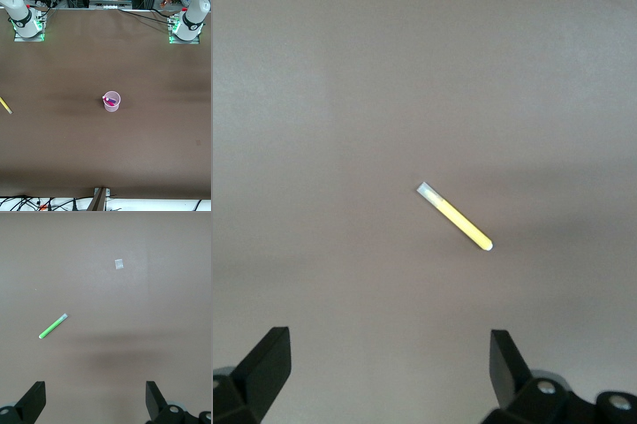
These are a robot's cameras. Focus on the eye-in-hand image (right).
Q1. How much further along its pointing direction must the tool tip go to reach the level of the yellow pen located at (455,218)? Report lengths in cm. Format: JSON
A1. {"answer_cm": 30.1}

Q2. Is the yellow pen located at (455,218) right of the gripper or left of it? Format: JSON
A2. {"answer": "right"}

